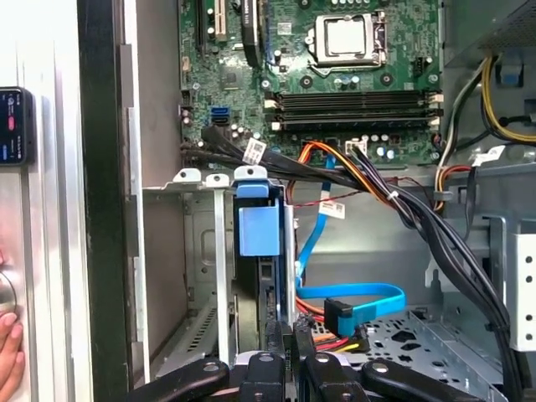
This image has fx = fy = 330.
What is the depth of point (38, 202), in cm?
34.3
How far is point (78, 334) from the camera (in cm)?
34.8
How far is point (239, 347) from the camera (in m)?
0.18
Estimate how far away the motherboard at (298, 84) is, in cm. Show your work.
Real size ≈ 24.3 cm
Opposite edges: (181, 84), (440, 84)
Apparent size = 440 − 181 = 259 px
Distance = focal length × real size / apparent size = 330 × 24.3 / 259 = 31.0 cm
